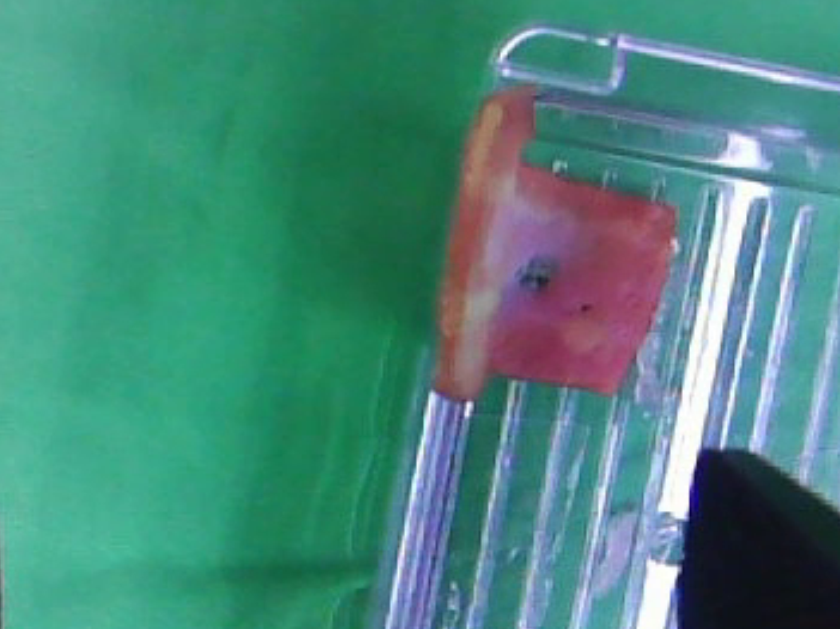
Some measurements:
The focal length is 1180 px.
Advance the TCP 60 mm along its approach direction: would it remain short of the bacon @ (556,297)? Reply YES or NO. YES
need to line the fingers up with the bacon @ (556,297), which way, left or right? right
